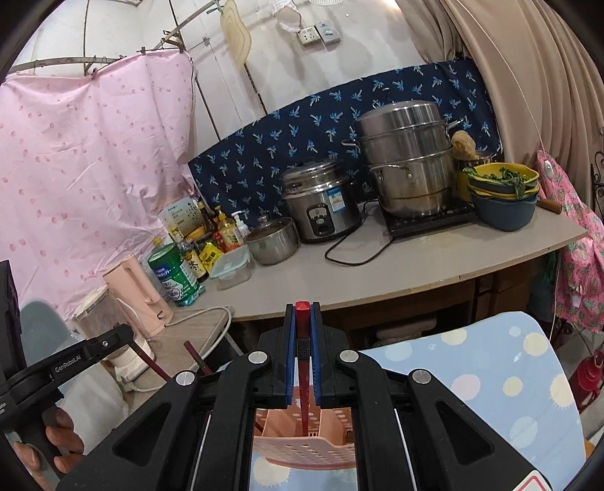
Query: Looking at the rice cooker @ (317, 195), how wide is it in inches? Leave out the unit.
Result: 8.7
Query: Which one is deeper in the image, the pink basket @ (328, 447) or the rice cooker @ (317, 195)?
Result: rice cooker
